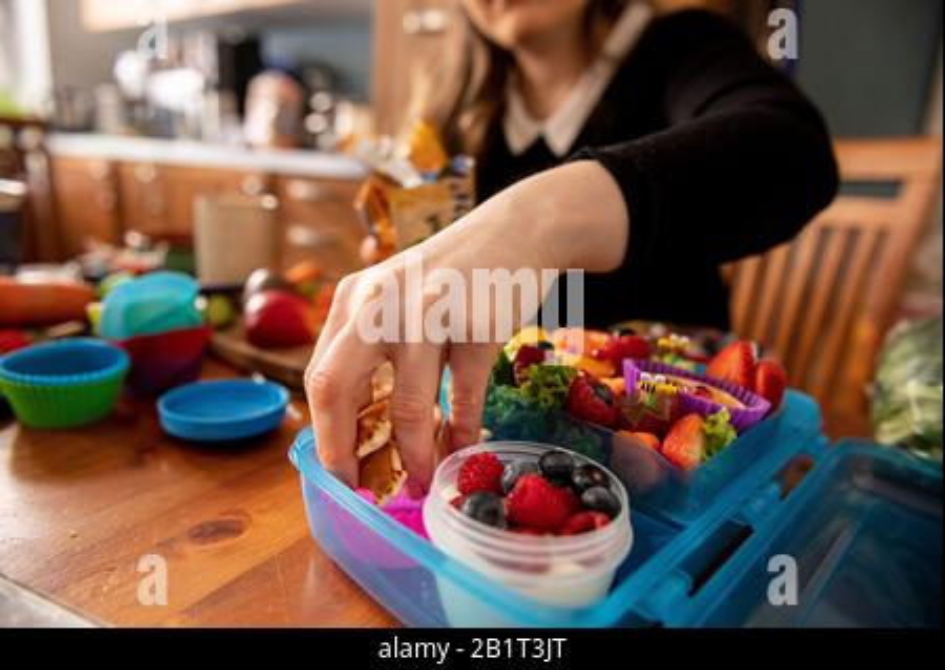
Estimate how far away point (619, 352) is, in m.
0.48
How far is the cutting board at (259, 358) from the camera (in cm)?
63.3
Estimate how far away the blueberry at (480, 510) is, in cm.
31.1
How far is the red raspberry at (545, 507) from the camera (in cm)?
31.6
